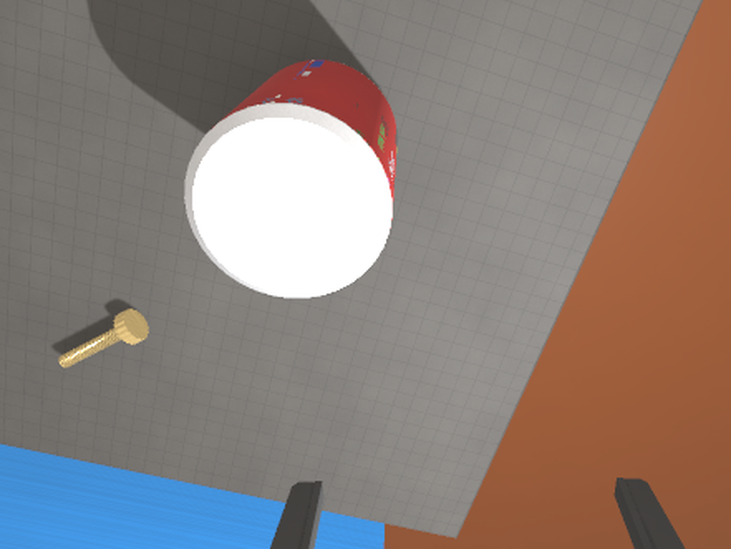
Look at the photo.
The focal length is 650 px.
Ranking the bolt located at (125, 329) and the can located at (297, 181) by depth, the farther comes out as the bolt.
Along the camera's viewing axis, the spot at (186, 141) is 33.7 cm out.
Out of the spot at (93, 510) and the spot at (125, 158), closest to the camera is the spot at (125, 158).
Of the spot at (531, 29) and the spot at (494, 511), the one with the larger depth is the spot at (494, 511).
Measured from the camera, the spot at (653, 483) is 132.0 cm away.
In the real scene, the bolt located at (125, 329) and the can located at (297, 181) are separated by 18.8 cm, point to point.
